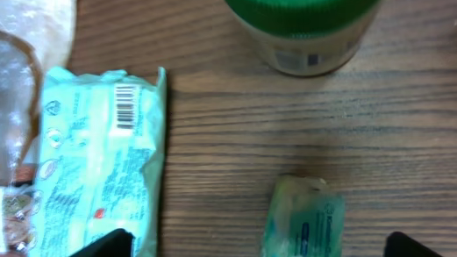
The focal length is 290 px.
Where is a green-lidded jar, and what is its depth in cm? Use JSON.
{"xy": [306, 21], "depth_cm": 8.8}
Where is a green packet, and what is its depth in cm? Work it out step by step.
Position in the image: (302, 246)
Edge pixels: (263, 237), (341, 244)
Apparent span = √((341 − 263)² + (244 − 237)²) = 78 px
Physical span ≈ 3.1 cm
Distance = focal length × physical span / apparent span = 290 × 3.1 / 78 = 11.5 cm
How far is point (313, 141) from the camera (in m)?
0.160
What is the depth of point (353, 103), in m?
0.157
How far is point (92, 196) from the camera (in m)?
0.152
